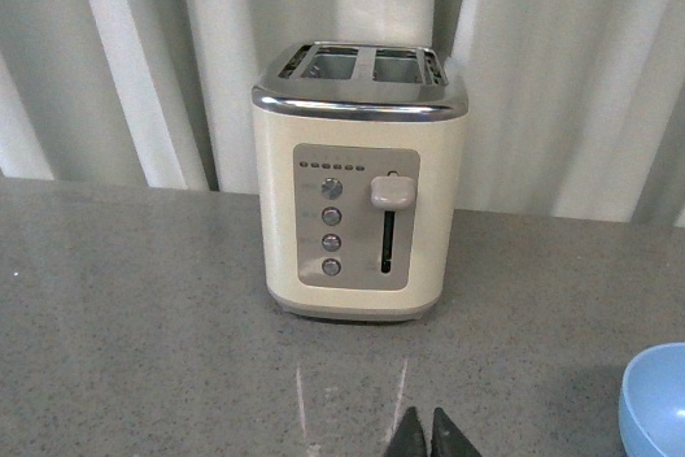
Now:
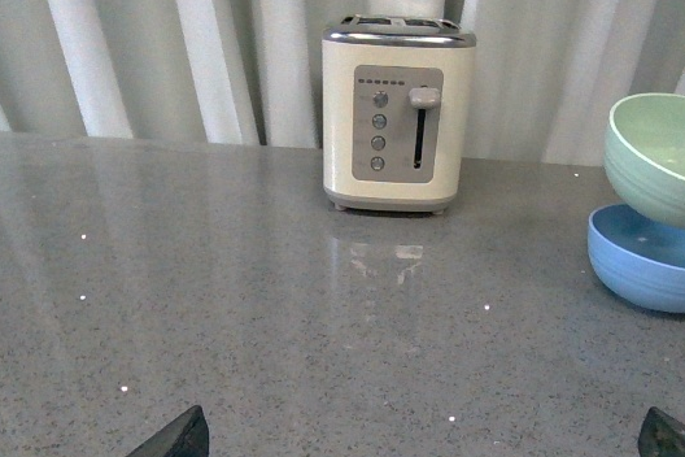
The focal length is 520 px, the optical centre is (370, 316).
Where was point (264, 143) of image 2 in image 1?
[213, 187]
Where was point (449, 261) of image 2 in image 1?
[425, 415]
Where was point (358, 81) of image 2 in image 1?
[300, 164]
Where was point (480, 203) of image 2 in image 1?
[473, 292]
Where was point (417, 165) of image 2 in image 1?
[385, 269]
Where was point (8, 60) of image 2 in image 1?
out of view
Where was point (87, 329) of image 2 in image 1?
out of view
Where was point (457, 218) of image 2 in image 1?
[441, 323]
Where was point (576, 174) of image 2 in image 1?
[595, 237]
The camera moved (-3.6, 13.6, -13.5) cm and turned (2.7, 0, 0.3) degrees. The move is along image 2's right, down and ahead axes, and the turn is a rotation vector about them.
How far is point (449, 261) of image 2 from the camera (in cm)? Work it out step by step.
In image 1: (425, 415)
Lens distortion: small
Without the rotation = (425, 415) rotated by (-2.7, 0, -0.3) degrees = (426, 440)
Parallax in y = 440 − 261 = 179 px
Pixels from centre = 440 − 316 = 124 px
Depth = (focal length × move down − pixels from centre × move ahead) / parallax = (520 × 13.6 − 124 × (-13.5)) / 179 = (7072 − (-1674)) / 179 = 8746 / 179 = 48.9 cm
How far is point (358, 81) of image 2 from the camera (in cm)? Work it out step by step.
In image 1: (300, 164)
Lens distortion: small
Without the rotation = (300, 164) rotated by (-2.7, 0, -0.3) degrees = (300, 191)
Parallax in y = 191 − 81 = 110 px
Pixels from centre = 191 − 316 = -125 px
Depth = (focal length × move down − pixels from centre × move ahead) / parallax = (520 × 13.6 − (-125) × (-13.5)) / 110 = (7072 − 1687.5) / 110 = 5384.5 / 110 = 49.0 cm
